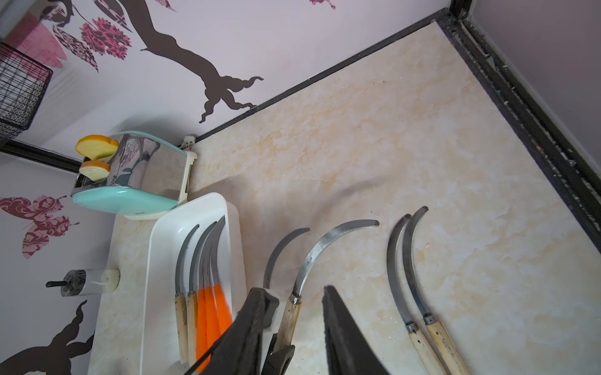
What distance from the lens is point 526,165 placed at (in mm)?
343

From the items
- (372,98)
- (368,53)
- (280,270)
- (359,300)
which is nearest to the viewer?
(359,300)

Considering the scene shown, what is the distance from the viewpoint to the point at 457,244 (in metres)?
0.346

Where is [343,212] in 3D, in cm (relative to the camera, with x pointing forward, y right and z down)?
(43.8, 10.5, 6.2)

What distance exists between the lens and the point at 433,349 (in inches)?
12.27

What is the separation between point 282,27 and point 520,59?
1.516 feet

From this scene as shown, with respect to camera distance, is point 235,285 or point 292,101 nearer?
point 235,285

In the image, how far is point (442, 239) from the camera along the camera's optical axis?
35.6 cm

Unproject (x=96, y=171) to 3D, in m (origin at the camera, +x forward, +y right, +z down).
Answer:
(0.499, -0.467, -0.020)

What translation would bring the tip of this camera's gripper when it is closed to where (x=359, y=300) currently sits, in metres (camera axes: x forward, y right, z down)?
(0.283, 0.118, 0.150)

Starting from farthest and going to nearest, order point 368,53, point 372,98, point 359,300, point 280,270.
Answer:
point 368,53 → point 372,98 → point 280,270 → point 359,300

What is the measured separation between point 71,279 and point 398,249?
81.0 centimetres

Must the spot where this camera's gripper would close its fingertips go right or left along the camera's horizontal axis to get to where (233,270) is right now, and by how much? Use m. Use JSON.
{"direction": "left", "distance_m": 0.122}

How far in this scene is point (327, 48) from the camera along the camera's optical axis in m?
0.530

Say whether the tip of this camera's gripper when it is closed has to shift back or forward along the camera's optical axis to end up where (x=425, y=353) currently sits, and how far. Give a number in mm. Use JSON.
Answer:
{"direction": "forward", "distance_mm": 213}

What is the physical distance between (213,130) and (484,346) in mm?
771

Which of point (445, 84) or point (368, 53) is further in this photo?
point (368, 53)

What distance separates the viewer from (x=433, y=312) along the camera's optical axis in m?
0.331

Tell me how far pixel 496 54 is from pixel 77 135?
3.636 feet

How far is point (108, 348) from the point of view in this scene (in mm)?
580

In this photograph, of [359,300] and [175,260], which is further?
[175,260]

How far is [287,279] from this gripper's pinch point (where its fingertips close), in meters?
0.376

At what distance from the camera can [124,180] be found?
0.502 m

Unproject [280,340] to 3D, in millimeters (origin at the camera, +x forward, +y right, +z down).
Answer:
(316, -19, 224)

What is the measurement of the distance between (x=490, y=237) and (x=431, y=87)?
0.295 meters

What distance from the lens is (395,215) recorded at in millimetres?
397

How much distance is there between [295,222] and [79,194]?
535 mm
